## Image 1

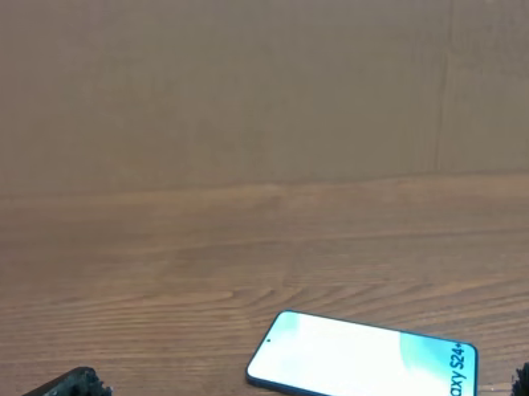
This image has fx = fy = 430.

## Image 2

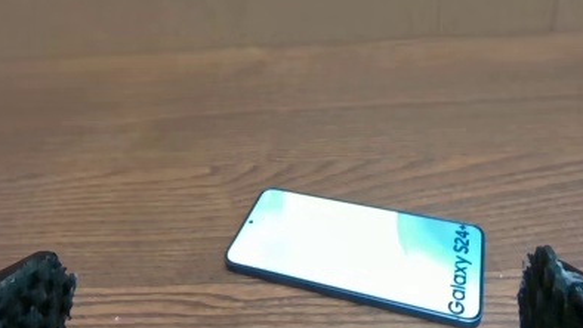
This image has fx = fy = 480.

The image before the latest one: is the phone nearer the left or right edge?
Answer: right
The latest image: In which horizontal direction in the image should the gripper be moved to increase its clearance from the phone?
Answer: left
